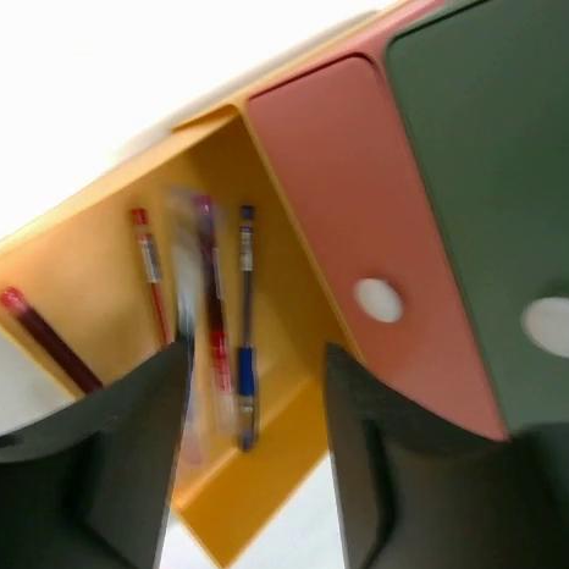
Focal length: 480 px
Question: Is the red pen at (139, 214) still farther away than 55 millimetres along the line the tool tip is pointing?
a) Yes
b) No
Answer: a) Yes

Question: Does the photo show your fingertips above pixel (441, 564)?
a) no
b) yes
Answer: b) yes

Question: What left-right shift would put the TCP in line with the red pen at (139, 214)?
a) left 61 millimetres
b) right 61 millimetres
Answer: a) left 61 millimetres

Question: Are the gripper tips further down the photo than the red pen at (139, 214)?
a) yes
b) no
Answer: a) yes

